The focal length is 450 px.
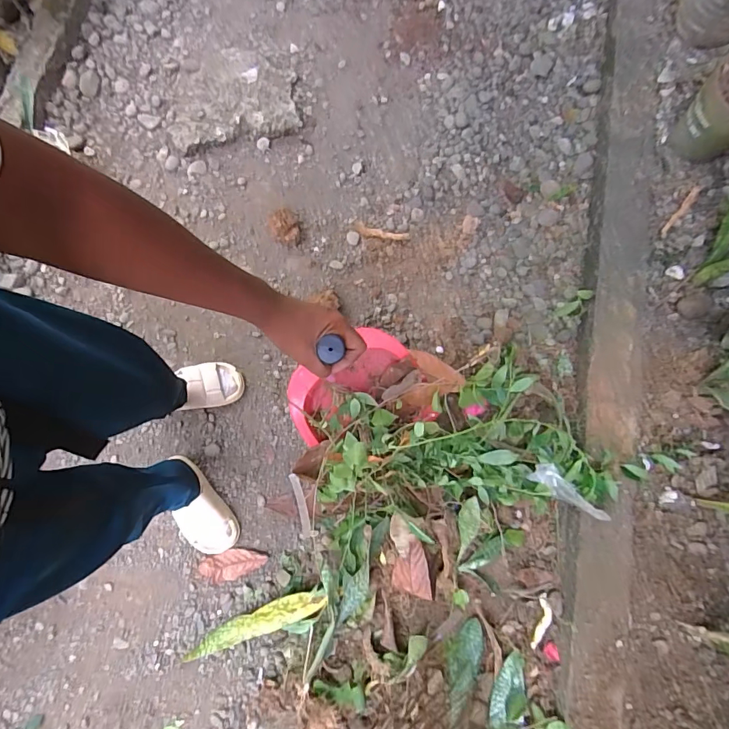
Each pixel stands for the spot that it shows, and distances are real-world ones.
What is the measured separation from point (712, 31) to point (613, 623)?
1.385m

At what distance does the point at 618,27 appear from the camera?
1.300 meters

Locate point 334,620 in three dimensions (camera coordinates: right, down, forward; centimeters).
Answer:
(-6.5, 53.2, 90.6)

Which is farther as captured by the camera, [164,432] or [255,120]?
[255,120]

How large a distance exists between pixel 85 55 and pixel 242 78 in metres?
0.457

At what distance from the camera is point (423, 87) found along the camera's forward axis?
1.288 m

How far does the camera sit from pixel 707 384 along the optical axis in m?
0.965

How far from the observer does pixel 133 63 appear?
126.1cm

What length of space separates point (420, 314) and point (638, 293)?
479mm

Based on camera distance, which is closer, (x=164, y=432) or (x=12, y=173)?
(x=12, y=173)

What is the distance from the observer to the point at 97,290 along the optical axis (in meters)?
1.099

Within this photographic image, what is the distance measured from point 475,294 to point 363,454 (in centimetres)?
52.1

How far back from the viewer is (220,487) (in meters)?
0.996

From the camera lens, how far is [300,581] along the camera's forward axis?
0.949 metres

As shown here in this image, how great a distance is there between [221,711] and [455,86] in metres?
1.620

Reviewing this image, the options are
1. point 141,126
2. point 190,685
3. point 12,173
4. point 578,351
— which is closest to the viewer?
point 12,173

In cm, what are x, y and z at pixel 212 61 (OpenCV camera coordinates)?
(-42.8, -83.6, 125.7)

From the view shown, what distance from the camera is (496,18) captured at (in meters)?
1.343

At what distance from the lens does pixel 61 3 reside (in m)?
1.231

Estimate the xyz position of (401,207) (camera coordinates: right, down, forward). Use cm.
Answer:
(9.0, -40.1, 119.0)

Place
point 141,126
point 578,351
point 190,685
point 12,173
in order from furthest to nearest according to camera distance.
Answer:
point 141,126 → point 578,351 → point 190,685 → point 12,173

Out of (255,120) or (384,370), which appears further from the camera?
(255,120)

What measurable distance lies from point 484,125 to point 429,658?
130.4 cm
